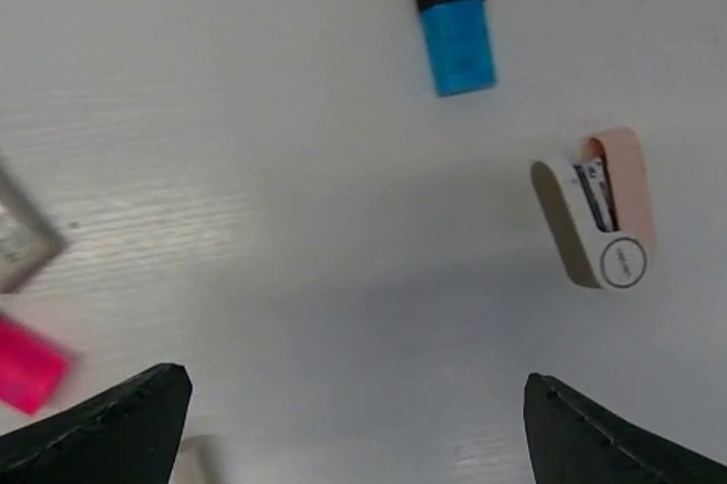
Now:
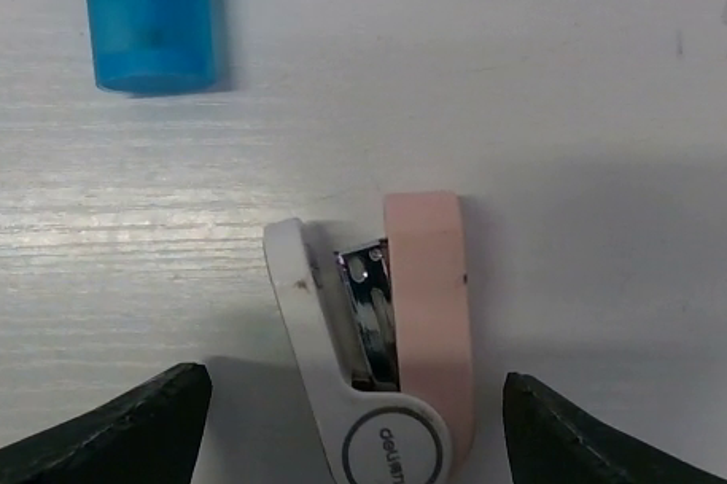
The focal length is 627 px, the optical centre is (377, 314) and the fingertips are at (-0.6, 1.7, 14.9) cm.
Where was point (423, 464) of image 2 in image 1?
[638, 266]
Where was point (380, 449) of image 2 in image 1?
[618, 259]
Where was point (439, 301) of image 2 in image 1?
[635, 182]
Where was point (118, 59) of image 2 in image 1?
[450, 79]
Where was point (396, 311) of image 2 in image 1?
[613, 190]
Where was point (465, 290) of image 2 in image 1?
[645, 175]
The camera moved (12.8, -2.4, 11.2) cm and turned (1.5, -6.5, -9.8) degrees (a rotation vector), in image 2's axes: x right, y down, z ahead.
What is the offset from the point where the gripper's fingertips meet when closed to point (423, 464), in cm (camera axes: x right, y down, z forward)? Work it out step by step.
Match in image 1: (638, 266)
Lens distortion: small
Corrected for the turn = (638, 266) rotated by (-1.5, 6.5, 9.8) degrees = (729, 334)
Disparity in x = 729 − 423 = 306 px
Pixels from centre = 729 − 377 = 352 px
Depth = (focal length × move right − pixels from centre × move ahead) ÷ disparity = (627 × 12.8 − 352 × 11.2) ÷ 306 = (8025.6 − 3942.4) ÷ 306 = 4083.2 ÷ 306 = 13.3 cm
Right of the camera = (x − centre x) × depth ÷ focal length = (423 − 377) × 13.3 ÷ 627 = 1.0 cm
Down from the camera = (y − centre y) × depth ÷ focal length = (464 − 314) × 13.3 ÷ 627 = 3.2 cm
Offset = (right, down, depth) − fingertips = (1.0, 3.2, 13.3) − (-0.6, 1.7, 14.9) = (1.6, 1.5, -1.6) cm
Between the fingers? yes
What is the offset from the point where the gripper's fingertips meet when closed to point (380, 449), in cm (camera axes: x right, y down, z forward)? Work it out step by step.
Match in image 1: (618, 259)
Lens distortion: small
Corrected for the turn = (618, 259) rotated by (-1.5, 6.5, 9.8) degrees = (708, 323)
Disparity in x = 708 − 380 = 328 px
Pixels from centre = 708 − 377 = 331 px
Depth = (focal length × move right − pixels from centre × move ahead) ÷ disparity = (627 × 12.8 − 331 × 11.2) ÷ 328 = (8025.6 − 3707.2) ÷ 328 = 4318.4 ÷ 328 = 13.2 cm
Right of the camera = (x − centre x) × depth ÷ focal length = (380 − 377) × 13.2 ÷ 627 = 0.1 cm
Down from the camera = (y − centre y) × depth ÷ focal length = (449 − 314) × 13.2 ÷ 627 = 2.8 cm
Offset = (right, down, depth) − fingertips = (0.1, 2.8, 13.2) − (-0.6, 1.7, 14.9) = (0.7, 1.1, -1.7) cm
Between the fingers? yes
